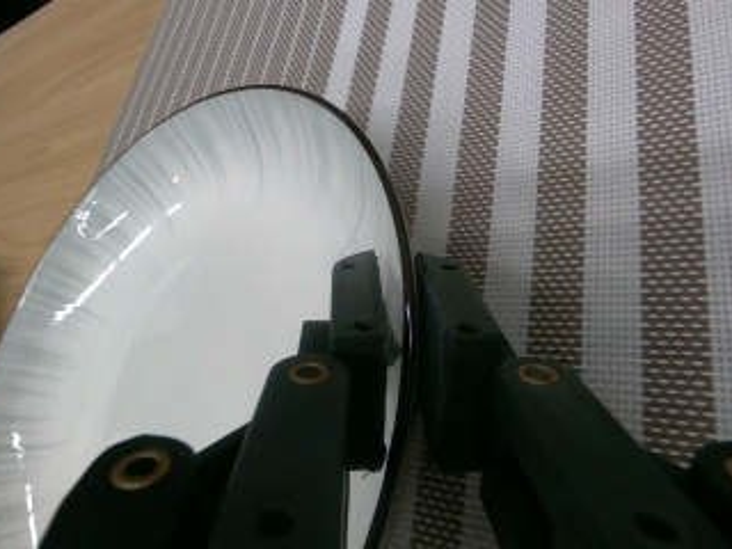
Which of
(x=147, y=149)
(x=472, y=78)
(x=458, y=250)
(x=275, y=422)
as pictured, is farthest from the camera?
(x=147, y=149)

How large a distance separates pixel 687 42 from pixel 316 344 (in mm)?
118

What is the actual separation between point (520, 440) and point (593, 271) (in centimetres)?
6.5

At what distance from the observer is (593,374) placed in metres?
0.106

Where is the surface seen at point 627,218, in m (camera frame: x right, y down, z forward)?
(0.059, -0.013, 0.115)

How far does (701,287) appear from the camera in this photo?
0.103m

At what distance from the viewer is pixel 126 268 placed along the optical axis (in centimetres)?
18.4

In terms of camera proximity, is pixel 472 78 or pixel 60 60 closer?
pixel 472 78

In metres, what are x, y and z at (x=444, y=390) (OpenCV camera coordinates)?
(0.012, 0.017, 0.076)

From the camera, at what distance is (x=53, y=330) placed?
7.12 inches

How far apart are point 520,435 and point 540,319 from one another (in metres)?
0.058

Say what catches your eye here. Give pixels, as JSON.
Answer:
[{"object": "single white plate", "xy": [191, 332]}]

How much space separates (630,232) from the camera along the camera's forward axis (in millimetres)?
113

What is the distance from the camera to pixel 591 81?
0.436ft

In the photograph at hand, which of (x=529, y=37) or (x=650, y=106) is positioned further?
(x=529, y=37)

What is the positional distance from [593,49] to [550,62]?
0.037 ft

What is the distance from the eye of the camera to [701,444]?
3.66 inches

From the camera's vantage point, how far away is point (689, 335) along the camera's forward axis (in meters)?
0.100
